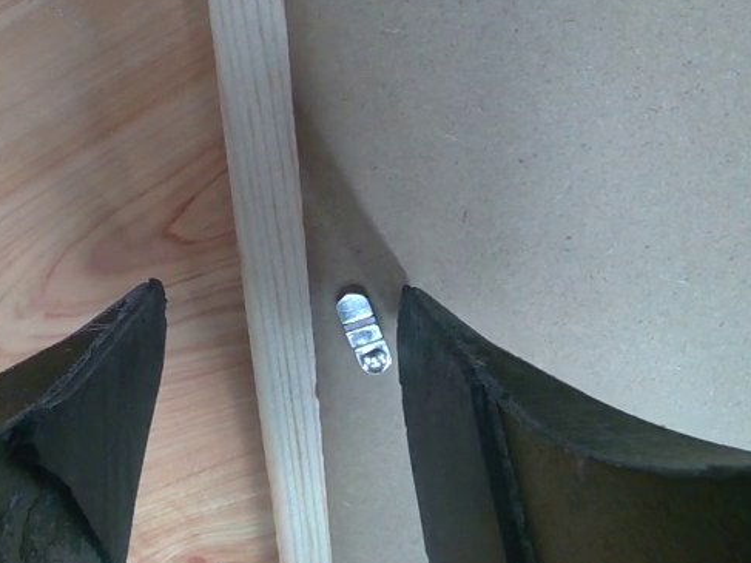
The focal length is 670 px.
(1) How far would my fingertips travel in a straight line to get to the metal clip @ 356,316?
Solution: 0.021 m
